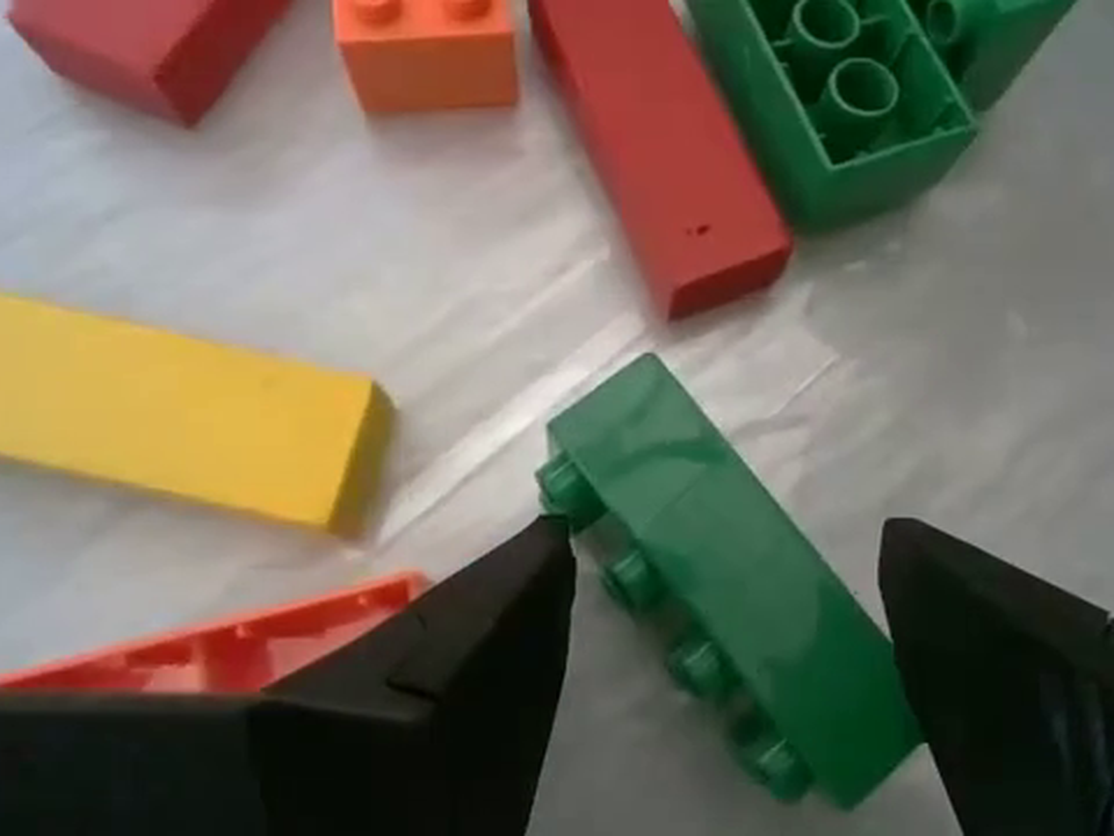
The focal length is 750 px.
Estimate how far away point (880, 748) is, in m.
0.097
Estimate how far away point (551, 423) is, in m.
0.105
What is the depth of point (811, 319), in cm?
14.9
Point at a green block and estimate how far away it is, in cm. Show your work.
Pixel: (729, 597)
Opposite edges: (581, 399), (880, 784)
Span in pixels = √((880 − 581)² + (784 − 399)²) = 487 px
True span ≈ 6.4 cm
Distance = focal length × true span ÷ span in pixels = 750 × 6.4 ÷ 487 = 9.9 cm
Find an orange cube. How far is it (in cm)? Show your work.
Pixel: (428, 47)
Opposite edges: (342, 56), (516, 56)
Span in pixels = 516 − 342 = 174 px
True span ≈ 3.2 cm
Distance = focal length × true span ÷ span in pixels = 750 × 3.2 ÷ 174 = 13.8 cm
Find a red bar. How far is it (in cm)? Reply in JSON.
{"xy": [655, 152], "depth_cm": 13.7}
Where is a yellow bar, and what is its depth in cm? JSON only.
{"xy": [133, 407], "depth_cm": 11.7}
